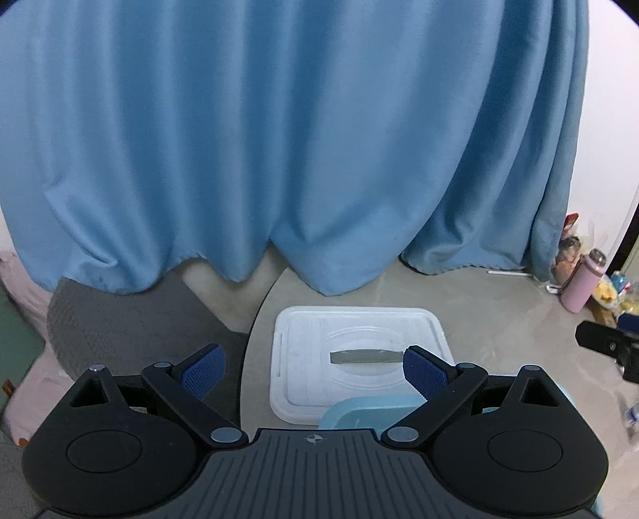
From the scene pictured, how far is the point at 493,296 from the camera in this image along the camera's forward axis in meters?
0.65

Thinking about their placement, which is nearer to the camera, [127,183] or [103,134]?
[103,134]

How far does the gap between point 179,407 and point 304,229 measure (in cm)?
58.4

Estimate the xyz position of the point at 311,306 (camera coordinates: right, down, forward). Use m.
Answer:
(-0.008, 0.054, 0.619)

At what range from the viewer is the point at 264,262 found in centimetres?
74.9

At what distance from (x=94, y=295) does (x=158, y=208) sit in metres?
0.23

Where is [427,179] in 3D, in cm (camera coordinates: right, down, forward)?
(21.1, -19.0, 51.4)

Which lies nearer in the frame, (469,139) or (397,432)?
(397,432)

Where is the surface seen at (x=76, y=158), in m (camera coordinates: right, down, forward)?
(-0.466, -0.236, 0.405)

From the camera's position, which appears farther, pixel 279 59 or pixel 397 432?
pixel 279 59

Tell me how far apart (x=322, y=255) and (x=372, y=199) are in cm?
15.2

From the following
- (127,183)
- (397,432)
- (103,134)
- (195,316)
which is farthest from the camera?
(195,316)

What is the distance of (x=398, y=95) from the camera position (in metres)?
0.45

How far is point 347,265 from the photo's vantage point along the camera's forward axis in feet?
1.97

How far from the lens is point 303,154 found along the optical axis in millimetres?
551

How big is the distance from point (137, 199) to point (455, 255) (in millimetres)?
762

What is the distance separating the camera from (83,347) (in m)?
0.40

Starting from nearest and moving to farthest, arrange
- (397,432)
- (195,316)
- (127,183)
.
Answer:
(397,432) → (127,183) → (195,316)

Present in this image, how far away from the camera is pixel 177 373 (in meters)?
0.10

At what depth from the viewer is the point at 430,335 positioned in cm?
54.0

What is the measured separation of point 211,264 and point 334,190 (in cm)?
35.0

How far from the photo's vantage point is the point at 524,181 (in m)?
0.57

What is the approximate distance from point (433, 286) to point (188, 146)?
0.63m
